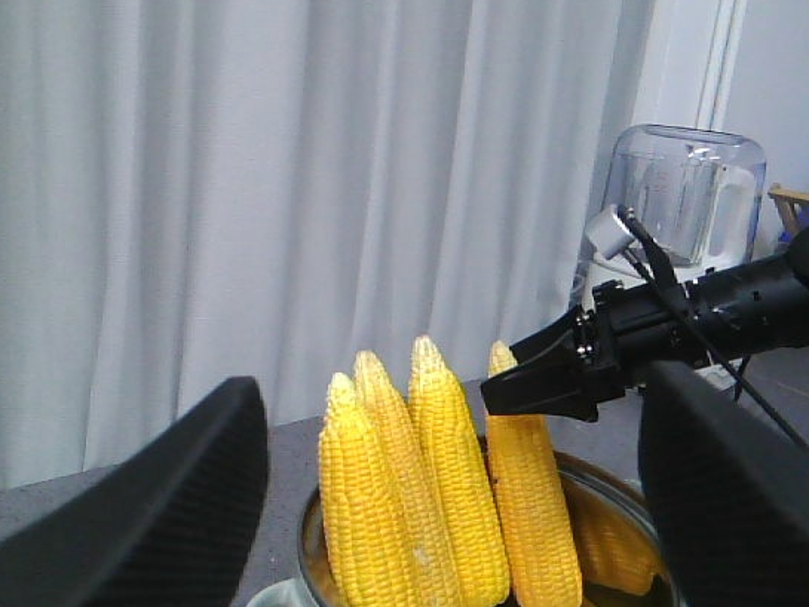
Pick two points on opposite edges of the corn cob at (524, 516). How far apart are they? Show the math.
Real size ≈ 4.4 cm
Edges: (502, 521), (566, 508)
Apparent size = √((566 − 502)² + (521 − 508)²) = 65 px
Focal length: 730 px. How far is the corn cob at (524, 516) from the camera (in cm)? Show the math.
Depth = focal length × real size ÷ apparent size = 730 × 4.4 ÷ 65 = 49.4 cm
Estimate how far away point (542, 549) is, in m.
0.481
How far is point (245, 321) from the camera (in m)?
0.750
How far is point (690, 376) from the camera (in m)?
0.110
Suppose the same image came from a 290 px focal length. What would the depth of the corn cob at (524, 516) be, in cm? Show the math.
Depth = focal length × real size ÷ apparent size = 290 × 4.4 ÷ 65 = 19.6 cm
